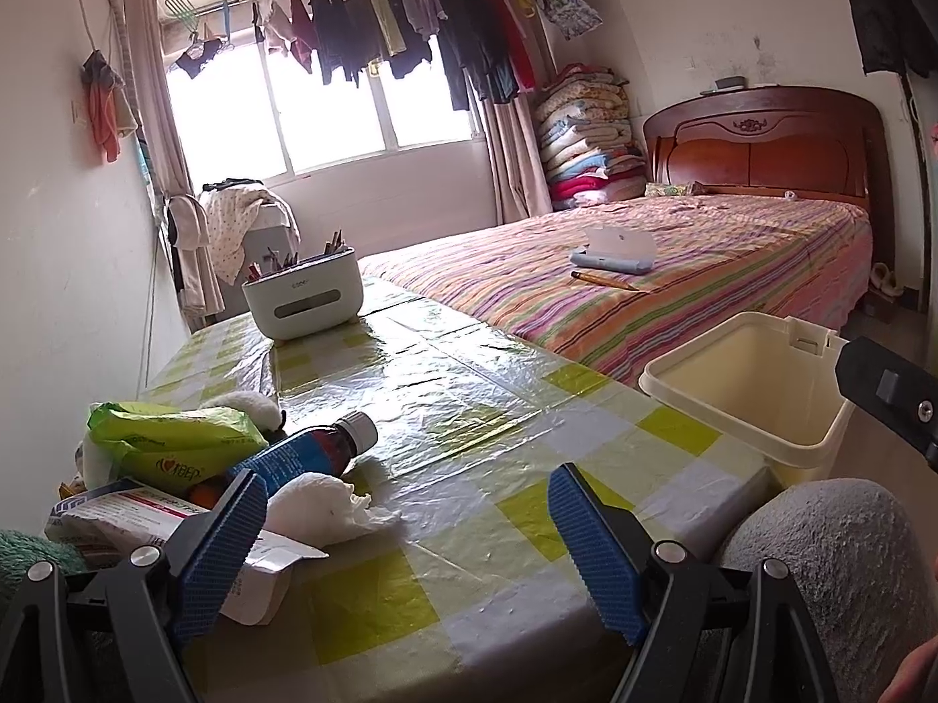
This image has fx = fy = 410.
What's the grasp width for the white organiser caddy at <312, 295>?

11.6 centimeters

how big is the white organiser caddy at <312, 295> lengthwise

19.2 centimeters

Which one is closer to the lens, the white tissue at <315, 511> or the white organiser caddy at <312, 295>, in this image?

the white tissue

